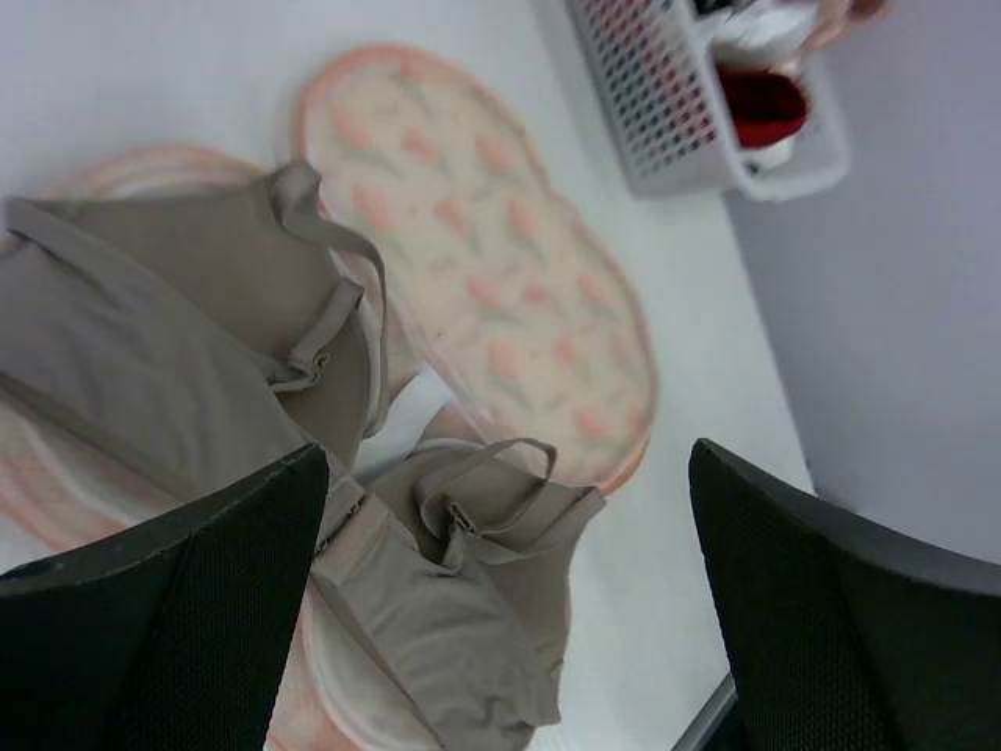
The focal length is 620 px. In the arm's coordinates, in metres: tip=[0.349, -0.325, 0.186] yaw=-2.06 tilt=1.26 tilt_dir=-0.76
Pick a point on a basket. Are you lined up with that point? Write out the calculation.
Basket: at (651, 63)
Going straight down, the gripper lands at: (263, 502)
Gap right in the picture ≈ 0.215 m
Gap up in the picture ≈ 0.315 m
Picture right, in the arm's axes = (cos(yaw), sin(yaw)) = (cos(-2.06), sin(-2.06)) = (-0.470, -0.883)
Picture up, in the arm's axes = (-sin(yaw), cos(yaw)) = (0.883, -0.470)
Move = gap right × picture right + gap up × picture up = 0.215 × (-0.470, -0.883) + 0.315 × (0.883, -0.470) = (0.177, -0.338) m
Goal = tip + move = (0.349, -0.325) + (0.177, -0.338) = (0.526, -0.663) m
Distance to move = √(0.177² + (-0.338)²) = 0.382 m
Lined up (within 0.02 m)? 0.382 ≥ 0.02, so no
